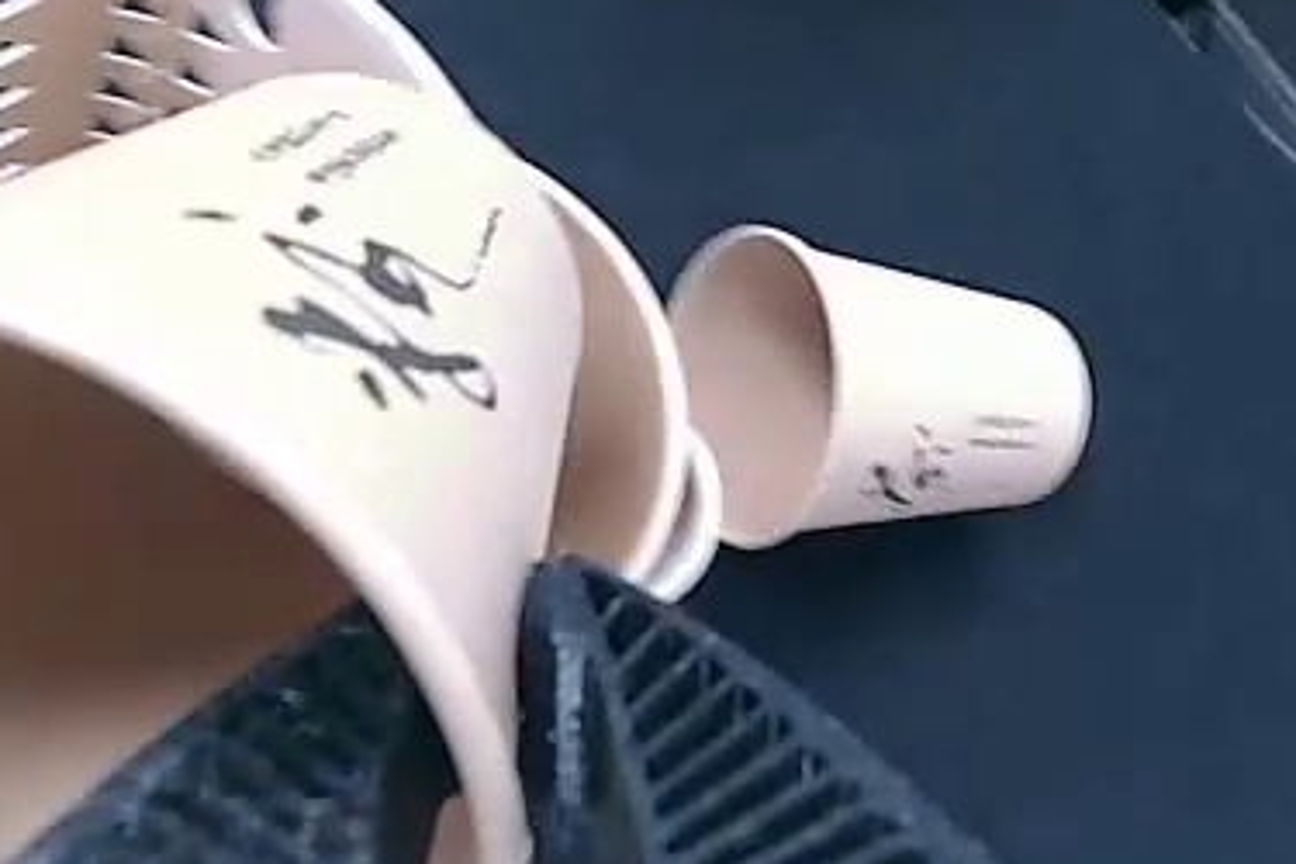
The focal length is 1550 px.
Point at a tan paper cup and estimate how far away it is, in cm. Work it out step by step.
Position in the image: (862, 392)
Edge pixels: (866, 264), (908, 517)
Size in pixels = √((908 − 866)² + (517 − 264)²) = 256 px
True size ≈ 6.0 cm
Depth = focal length × true size / size in pixels = 1550 × 6.0 / 256 = 36.3 cm
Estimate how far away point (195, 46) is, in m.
0.263
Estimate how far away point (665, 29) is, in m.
0.455
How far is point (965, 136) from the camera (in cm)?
48.8
